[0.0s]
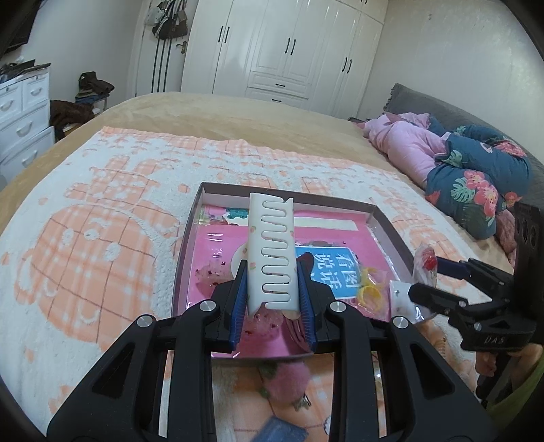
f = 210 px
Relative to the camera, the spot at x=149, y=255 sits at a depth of twenty-one centimetres.
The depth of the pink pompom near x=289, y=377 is twelve centimetres.
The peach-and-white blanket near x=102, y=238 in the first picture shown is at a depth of twenty centimetres.
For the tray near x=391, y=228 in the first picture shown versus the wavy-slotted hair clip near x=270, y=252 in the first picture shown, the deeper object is the tray.
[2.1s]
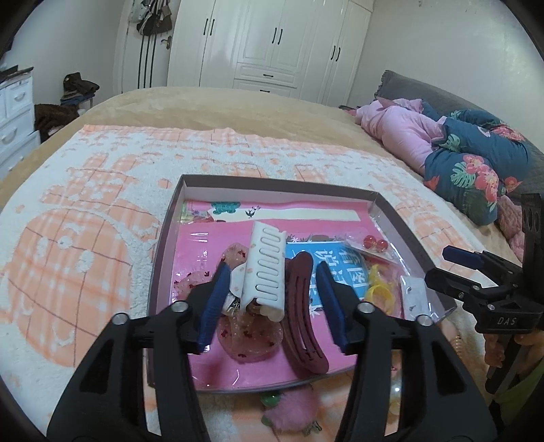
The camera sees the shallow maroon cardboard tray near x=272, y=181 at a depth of twenty-seven centimetres.
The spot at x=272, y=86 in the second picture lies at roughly two hundred twenty-one centimetres from the camera.
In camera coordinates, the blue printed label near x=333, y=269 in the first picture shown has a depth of twenty-six centimetres.
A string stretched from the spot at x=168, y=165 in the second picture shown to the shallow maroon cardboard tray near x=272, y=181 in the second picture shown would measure eighteen centimetres.
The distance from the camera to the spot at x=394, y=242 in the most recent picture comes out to twenty-seven centimetres.
